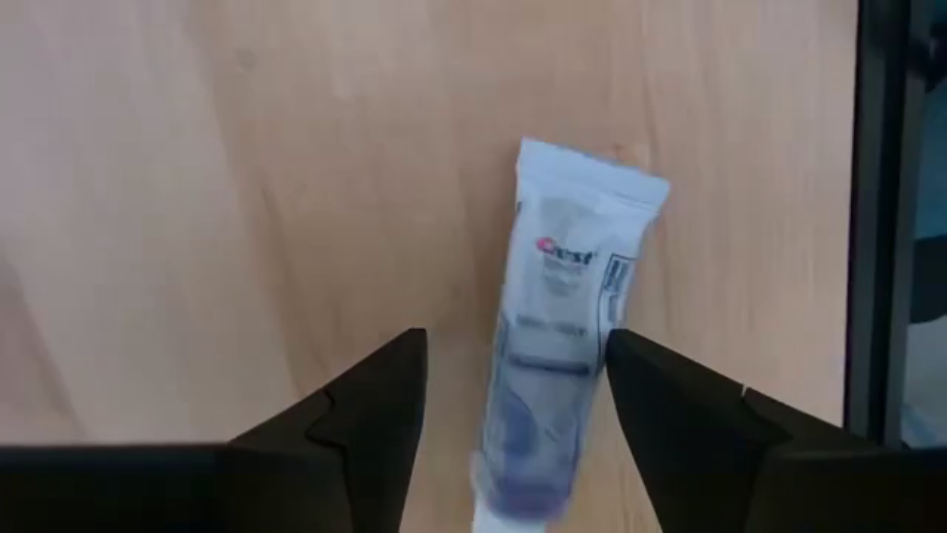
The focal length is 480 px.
- Alignment to the toothpaste tube, two components please: lateral and vertical. In cm, please. A rough figure will do. Positive means left and up.
= (-2, +3)
- find the forward offset of the toothpaste tube from the fingertips along the tool axis
In cm, please. A rough figure will do.
= 1
